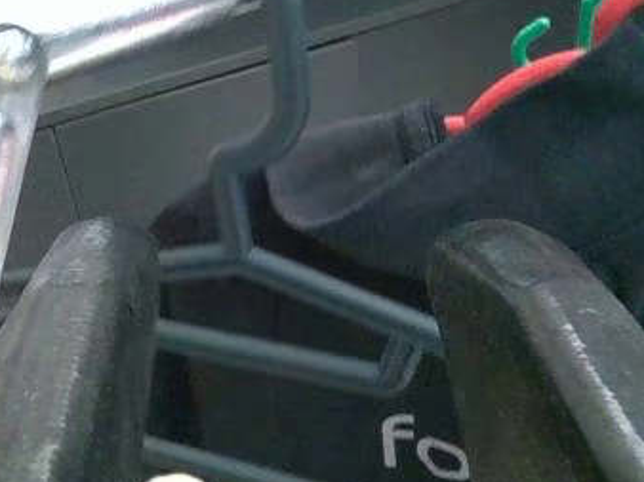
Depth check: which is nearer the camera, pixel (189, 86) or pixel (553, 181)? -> pixel (553, 181)
